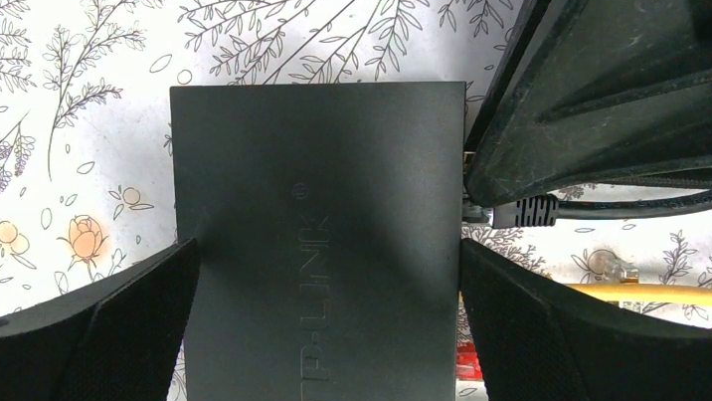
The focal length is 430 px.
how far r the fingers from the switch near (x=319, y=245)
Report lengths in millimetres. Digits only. 8
